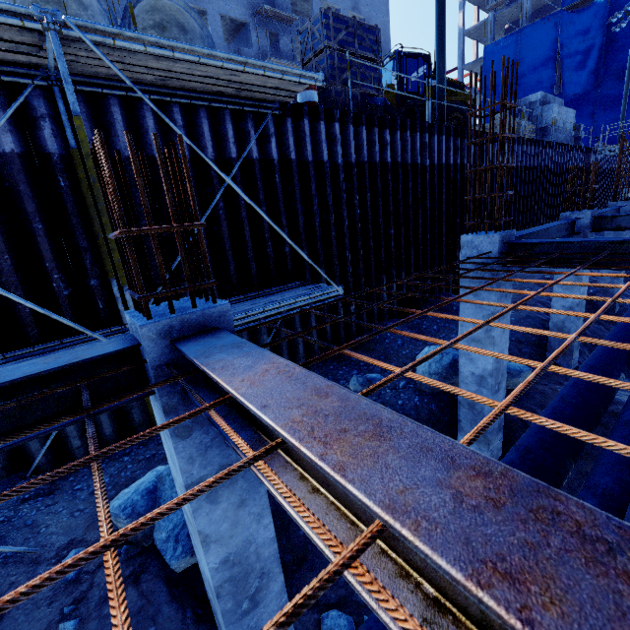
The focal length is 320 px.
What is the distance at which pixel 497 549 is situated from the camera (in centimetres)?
60

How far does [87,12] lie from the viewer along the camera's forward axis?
568 cm

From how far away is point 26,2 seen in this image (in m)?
5.49

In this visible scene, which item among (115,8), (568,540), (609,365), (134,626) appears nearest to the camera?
(568,540)

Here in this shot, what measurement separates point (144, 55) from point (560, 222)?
8496mm

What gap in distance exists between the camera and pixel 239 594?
9.07ft

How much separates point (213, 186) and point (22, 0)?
417cm

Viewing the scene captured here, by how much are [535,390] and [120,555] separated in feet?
29.4

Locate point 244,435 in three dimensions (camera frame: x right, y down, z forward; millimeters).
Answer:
(-357, 611, 1596)

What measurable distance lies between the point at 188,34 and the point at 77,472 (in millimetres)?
8788

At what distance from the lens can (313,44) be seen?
8961 millimetres

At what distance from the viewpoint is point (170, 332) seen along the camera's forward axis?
2.07 m

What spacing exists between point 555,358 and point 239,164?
6.82 m

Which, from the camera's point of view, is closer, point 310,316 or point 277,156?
point 277,156

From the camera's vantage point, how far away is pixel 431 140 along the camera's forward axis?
34.9 feet

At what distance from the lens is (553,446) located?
4.36 m

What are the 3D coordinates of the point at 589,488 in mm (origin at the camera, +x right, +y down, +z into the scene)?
(3267, 2071, 3754)

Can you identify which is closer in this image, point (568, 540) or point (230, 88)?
point (568, 540)

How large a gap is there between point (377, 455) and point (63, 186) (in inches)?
249

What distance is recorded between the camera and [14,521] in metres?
4.53

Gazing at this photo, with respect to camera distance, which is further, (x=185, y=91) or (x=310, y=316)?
(x=310, y=316)

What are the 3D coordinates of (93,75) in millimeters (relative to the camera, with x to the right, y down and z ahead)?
(-3400, -3671, 4824)

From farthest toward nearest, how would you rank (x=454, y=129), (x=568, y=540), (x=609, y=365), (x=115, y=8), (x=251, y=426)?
(x=115, y=8), (x=454, y=129), (x=609, y=365), (x=251, y=426), (x=568, y=540)
